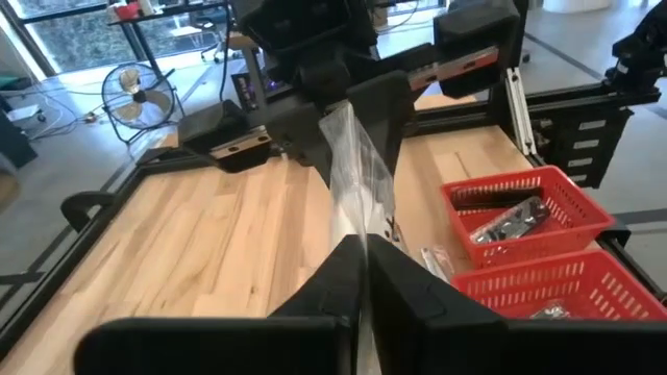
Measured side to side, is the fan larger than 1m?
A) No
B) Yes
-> A)
